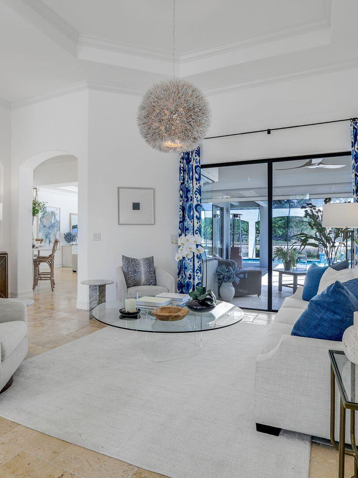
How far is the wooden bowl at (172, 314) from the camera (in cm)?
286.7
